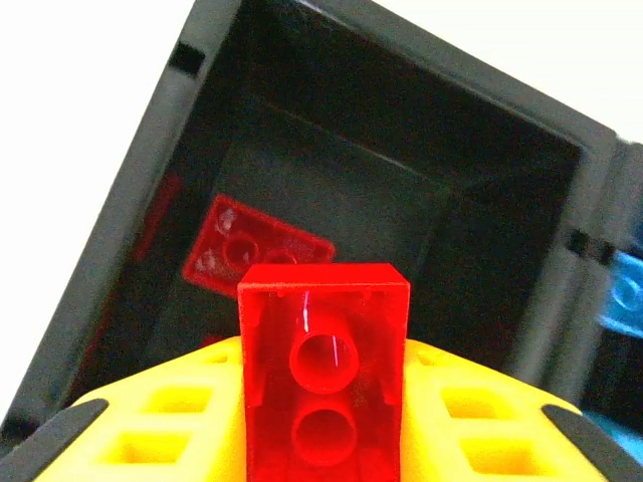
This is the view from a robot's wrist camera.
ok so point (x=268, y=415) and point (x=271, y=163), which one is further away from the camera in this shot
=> I'd go with point (x=271, y=163).
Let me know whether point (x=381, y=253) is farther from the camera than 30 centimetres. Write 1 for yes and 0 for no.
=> 0
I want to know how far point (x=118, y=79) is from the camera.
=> Around 16.2 centimetres.
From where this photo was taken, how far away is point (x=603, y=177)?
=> It's roughly 11.1 centimetres from the lens.
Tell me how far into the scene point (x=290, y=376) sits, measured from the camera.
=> The depth is 8.0 centimetres.
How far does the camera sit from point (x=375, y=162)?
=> 17.8 centimetres or so.
